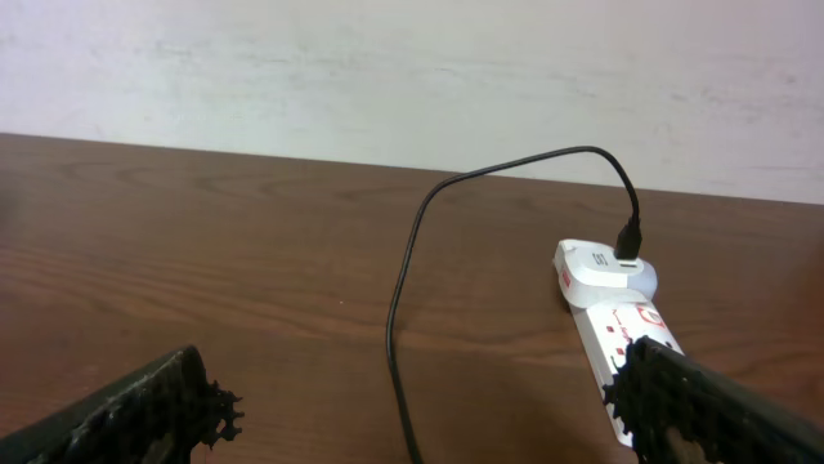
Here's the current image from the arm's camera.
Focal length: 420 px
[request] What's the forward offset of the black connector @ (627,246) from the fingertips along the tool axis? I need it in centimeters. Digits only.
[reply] 22.7
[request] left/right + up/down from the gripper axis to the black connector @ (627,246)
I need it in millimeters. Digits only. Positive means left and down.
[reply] (-174, 79)
